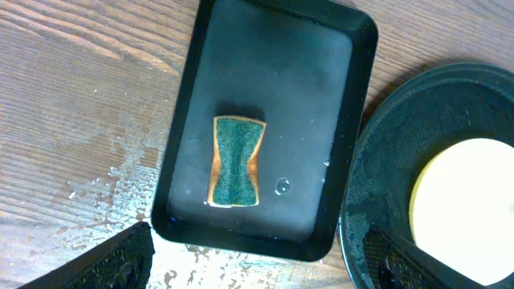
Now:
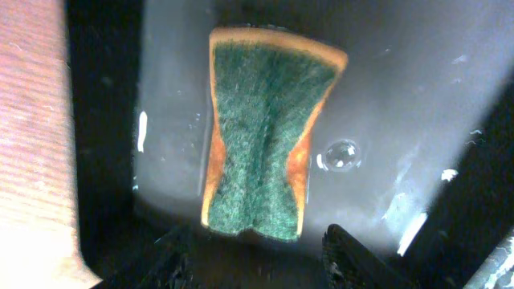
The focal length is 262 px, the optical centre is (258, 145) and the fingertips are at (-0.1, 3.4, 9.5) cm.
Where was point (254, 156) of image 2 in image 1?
[233, 163]
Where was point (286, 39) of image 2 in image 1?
[243, 118]
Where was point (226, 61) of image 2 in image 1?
[221, 124]
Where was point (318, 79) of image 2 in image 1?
[256, 129]
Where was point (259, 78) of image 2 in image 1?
[233, 130]
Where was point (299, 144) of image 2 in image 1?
[252, 159]
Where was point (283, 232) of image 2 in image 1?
[249, 201]
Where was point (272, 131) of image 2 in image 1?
[240, 151]
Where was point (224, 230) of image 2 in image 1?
[221, 204]
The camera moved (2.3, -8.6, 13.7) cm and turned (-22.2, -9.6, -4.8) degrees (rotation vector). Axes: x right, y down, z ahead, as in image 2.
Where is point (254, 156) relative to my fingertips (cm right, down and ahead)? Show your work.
In image 1: (233, 163)
Lens distortion: small
Without the rotation = (233, 163) rotated by (22.2, 9.6, 4.8) degrees = (280, 58)
Parallax in y = 58 - 156 = -98 px
Pixels from centre = 58 - 145 = -87 px
Depth = (focal length * move down - pixels from centre * move ahead) / parallax = (262 * (-8.6) - (-87) * 13.7) / (-98) = (-2253.2 - (-1191.9)) / (-98) = -1061.3 / (-98) = 10.8 cm
Right of the camera = (x - centre x) * depth / focal length = (254 - 258) * 10.8 / 262 = -0.2 cm
Down from the camera = (y - centre y) * depth / focal length = (156 - 145) * 10.8 / 262 = 0.5 cm
From the fingertips = (right, down, depth) - fingertips = (-0.2, 0.5, 10.8) - (-0.1, 3.4, 9.5) = (-0.1, -2.9, 1.3) cm
Between the fingers? no
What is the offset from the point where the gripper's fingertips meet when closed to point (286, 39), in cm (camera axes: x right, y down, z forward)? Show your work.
In image 1: (243, 118)
Lens distortion: small
Without the rotation = (243, 118) rotated by (22.2, 9.6, 4.8) degrees = (296, 5)
Parallax in y = 5 - 39 = -34 px
Pixels from centre = 5 - 145 = -140 px
Depth = (focal length * move down - pixels from centre * move ahead) / parallax = (262 * (-8.6) - (-140) * 13.7) / (-34) = (-2253.2 - (-1918)) / (-34) = -335.2 / (-34) = 9.9 cm
Right of the camera = (x - centre x) * depth / focal length = (286 - 258) * 9.9 / 262 = 1.1 cm
Down from the camera = (y - centre y) * depth / focal length = (39 - 145) * 9.9 / 262 = -4.0 cm
From the fingertips = (right, down, depth) - fingertips = (1.1, -4.0, 9.9) - (-0.1, 3.4, 9.5) = (1.2, -7.4, 0.4) cm
Between the fingers? no
